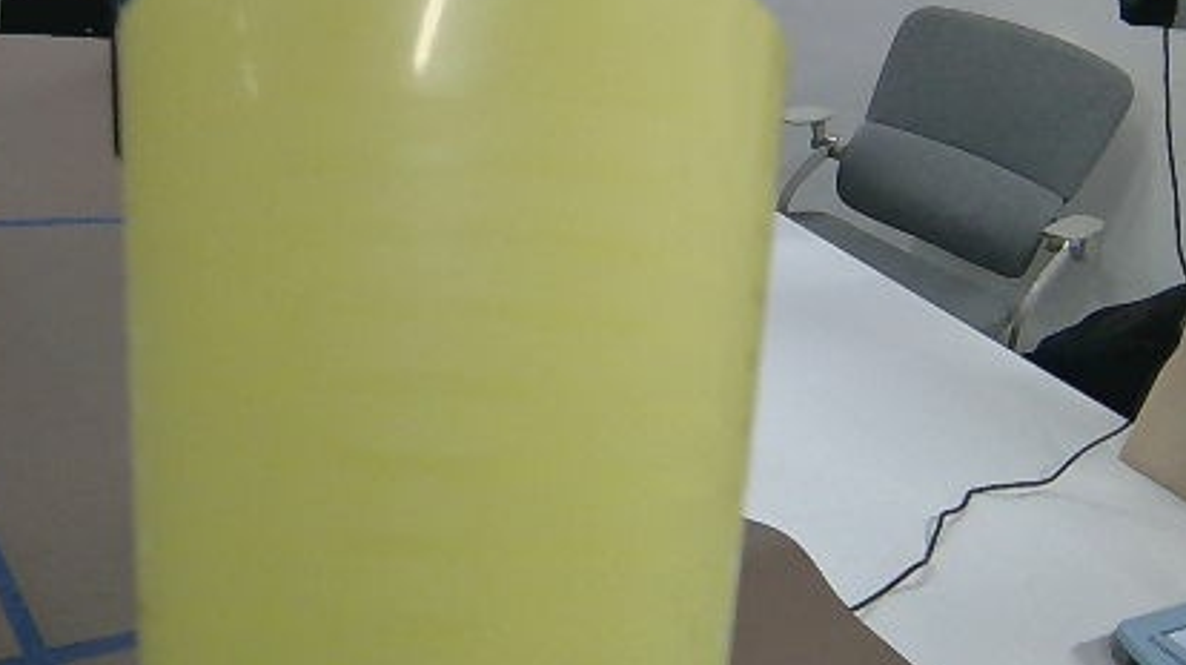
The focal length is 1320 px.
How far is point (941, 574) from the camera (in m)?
0.943
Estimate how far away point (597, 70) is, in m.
0.130
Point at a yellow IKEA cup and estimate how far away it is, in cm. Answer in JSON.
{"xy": [454, 159], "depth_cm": 12.7}
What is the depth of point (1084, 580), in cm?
97.7
